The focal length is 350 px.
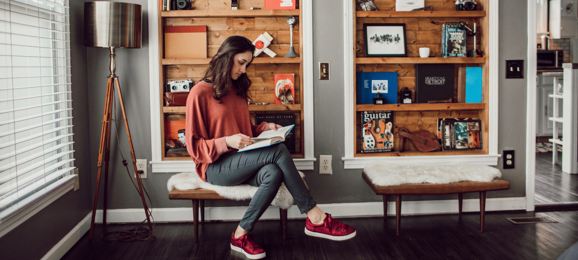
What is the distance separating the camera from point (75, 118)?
233cm

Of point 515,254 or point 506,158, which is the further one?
point 506,158

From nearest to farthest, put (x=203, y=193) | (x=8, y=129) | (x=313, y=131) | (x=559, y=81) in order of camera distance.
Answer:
(x=8, y=129) → (x=203, y=193) → (x=313, y=131) → (x=559, y=81)

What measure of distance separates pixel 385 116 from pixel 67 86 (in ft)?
7.23

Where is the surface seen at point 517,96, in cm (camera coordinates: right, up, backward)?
(174, 26, -269)

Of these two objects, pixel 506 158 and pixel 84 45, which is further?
pixel 506 158

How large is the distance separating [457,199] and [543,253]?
29.4 inches

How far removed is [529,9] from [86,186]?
345 centimetres

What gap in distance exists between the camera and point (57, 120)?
80.0 inches

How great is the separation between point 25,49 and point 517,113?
3.26 metres

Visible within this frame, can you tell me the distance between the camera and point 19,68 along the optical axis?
1.81 meters

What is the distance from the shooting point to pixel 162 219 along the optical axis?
103 inches

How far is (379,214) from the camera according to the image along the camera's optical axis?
2682 millimetres

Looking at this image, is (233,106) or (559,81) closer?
(233,106)

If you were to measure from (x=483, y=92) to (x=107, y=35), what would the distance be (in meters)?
2.70

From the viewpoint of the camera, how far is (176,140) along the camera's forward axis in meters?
2.65

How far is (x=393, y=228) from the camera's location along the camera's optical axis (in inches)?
95.6

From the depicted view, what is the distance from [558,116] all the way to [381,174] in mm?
3701

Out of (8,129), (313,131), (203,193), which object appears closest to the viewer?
(8,129)

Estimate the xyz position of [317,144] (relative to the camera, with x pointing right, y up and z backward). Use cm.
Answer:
(21, -11, -264)

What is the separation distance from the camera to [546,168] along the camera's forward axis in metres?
3.99

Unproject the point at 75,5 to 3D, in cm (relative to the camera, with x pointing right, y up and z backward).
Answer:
(-140, 82, -231)

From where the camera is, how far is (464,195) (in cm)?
272
